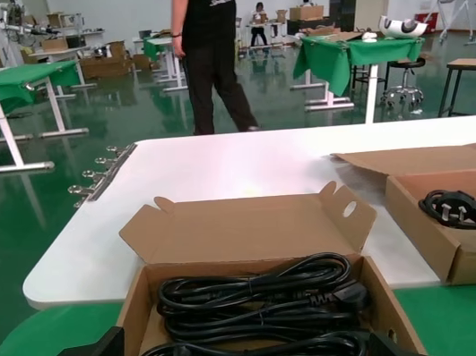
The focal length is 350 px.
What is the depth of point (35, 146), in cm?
330.1
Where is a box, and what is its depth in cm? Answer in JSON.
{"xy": [307, 12], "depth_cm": 423.7}
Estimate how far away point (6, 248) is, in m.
1.837
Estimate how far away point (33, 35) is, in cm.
500.2
